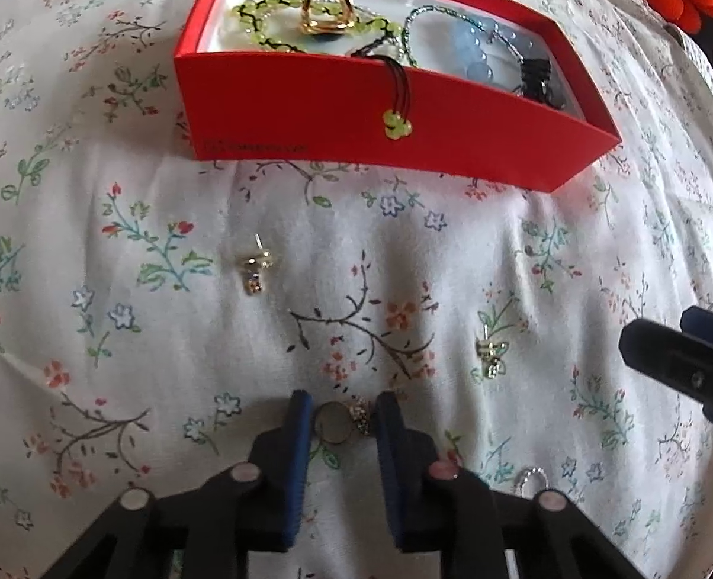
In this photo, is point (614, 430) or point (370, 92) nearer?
point (370, 92)

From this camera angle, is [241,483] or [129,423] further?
[129,423]

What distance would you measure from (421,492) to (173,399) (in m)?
0.083

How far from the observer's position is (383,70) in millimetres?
97

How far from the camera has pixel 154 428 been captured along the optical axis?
0.099 m

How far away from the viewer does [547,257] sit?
15.6 cm

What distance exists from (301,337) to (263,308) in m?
0.017

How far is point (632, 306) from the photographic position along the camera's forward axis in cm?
16.1

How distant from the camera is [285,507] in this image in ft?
0.216

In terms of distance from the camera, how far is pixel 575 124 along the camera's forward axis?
0.117 meters

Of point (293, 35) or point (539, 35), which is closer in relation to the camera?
point (293, 35)

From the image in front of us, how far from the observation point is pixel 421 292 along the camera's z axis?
0.440ft

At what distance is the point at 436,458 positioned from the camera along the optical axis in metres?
0.085

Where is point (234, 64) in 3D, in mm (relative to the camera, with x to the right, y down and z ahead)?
(-35, -68, 89)

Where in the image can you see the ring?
(336, 423)

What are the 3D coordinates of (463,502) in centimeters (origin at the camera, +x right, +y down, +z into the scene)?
(2.3, 4.4, 6.4)

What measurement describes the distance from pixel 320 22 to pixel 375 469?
16.8 cm

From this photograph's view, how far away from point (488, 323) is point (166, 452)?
0.128 metres
